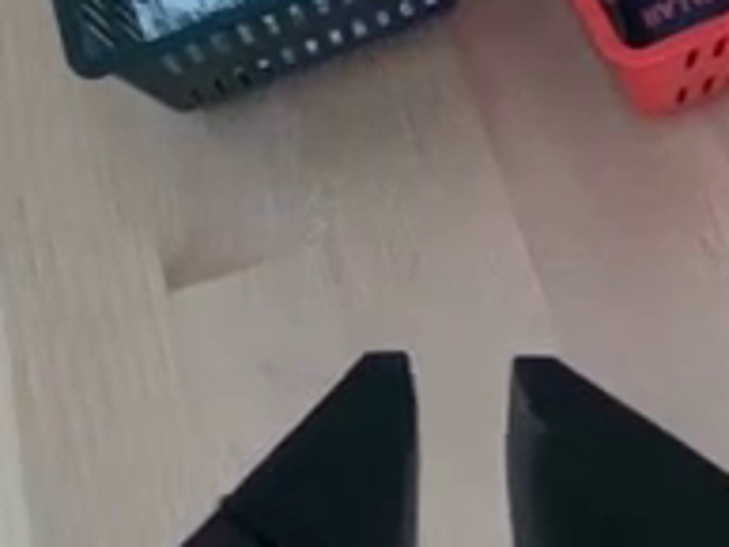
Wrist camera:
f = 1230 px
From the camera's viewpoint, is the spot at pixel (x=58, y=58) closer in than the spot at pixel (x=92, y=447)? Answer in JSON.
=> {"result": false}
the camera and the spot at pixel (x=54, y=296) more than 81 cm apart? Answer in JSON.
=> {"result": false}
What depth does the camera see the spot at pixel (x=198, y=371) at, in centimetres? Answer in JSON.
=> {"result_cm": 31.9}
